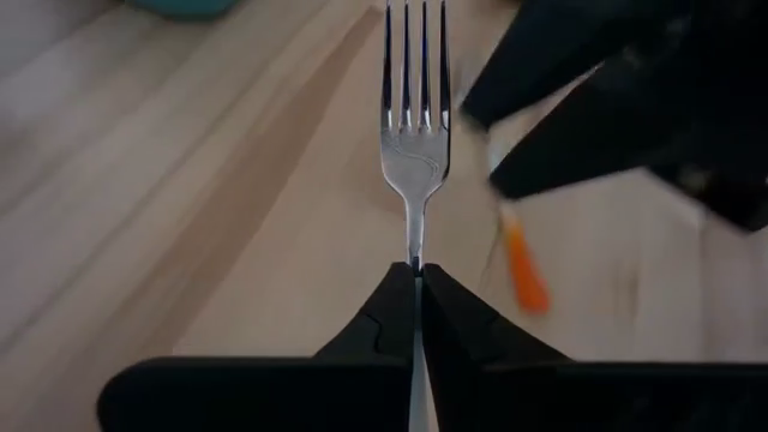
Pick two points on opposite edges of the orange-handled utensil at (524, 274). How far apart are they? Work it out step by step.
Physical span ≈ 6.2 cm
Opposite edges: (502, 208), (538, 315)
Span in pixels = sqrt((538 - 502)^2 + (315 - 208)^2) = 113 px
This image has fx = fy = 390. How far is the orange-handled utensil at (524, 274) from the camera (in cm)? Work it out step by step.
Distance from the camera = focal length * physical span / span in pixels = 390 * 6.2 / 113 = 21.4 cm
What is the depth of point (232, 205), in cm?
18.4
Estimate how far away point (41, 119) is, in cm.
17.9
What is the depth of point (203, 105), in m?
0.205
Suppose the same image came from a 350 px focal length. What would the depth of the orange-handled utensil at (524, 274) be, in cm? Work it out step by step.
Distance from the camera = focal length * physical span / span in pixels = 350 * 6.2 / 113 = 19.2 cm
